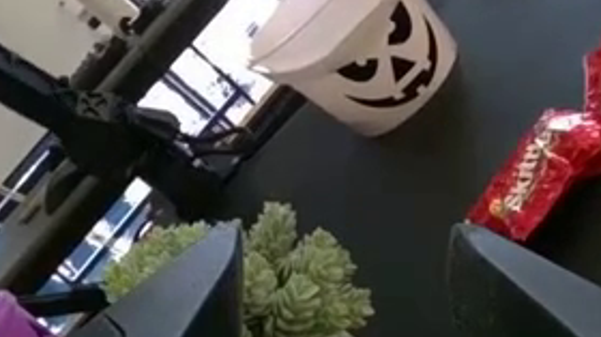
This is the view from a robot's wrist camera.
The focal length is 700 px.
Operator: Tell me how far it is between the spot at (x=348, y=185) and the spot at (x=565, y=179).
A) 8.8 inches
B) 15.8 inches
Robot: A
Operator: Tell me how far it is between the spot at (x=396, y=273) and the spot at (x=157, y=265).
A) 6.6 inches
B) 4.0 inches
Robot: A
Operator: Tell me how far it is between the spot at (x=548, y=310) and the spot at (x=522, y=48).
A) 35.1 inches
B) 17.4 inches
C) 70.6 inches
D) 8.6 inches
Robot: B
Operator: Nearer to camera: the spot at (x=348, y=185), or the spot at (x=548, y=310)?
A) the spot at (x=548, y=310)
B) the spot at (x=348, y=185)
Robot: A
